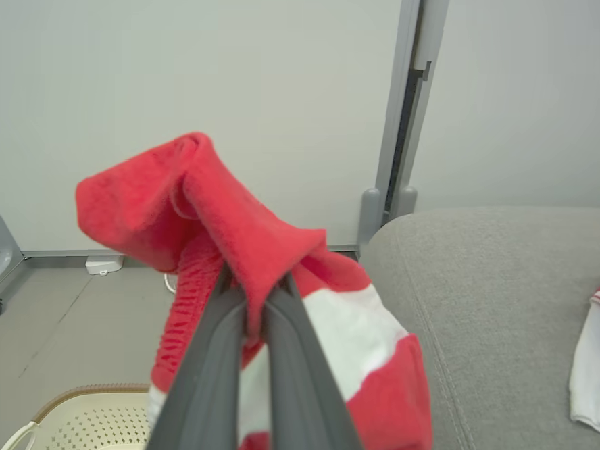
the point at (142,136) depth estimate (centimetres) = 66.0
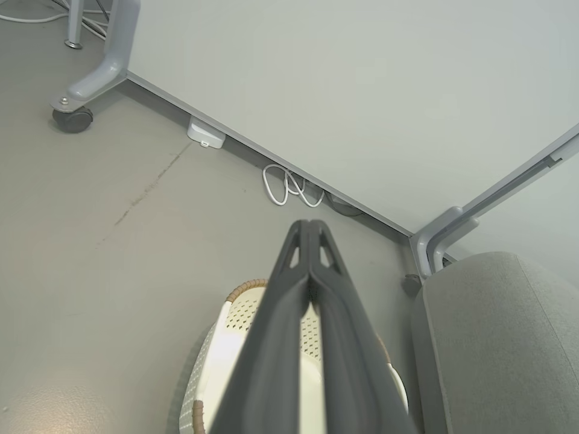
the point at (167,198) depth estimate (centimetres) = 63.9
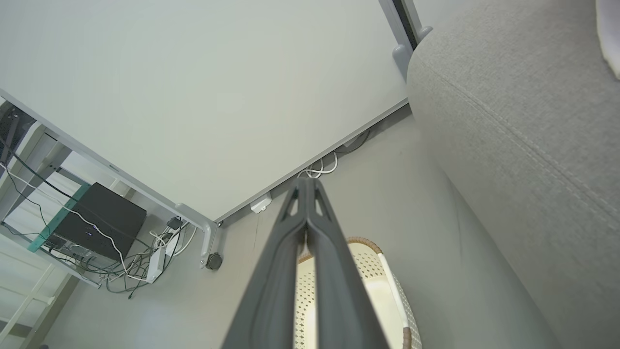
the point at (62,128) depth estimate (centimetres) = 69.7
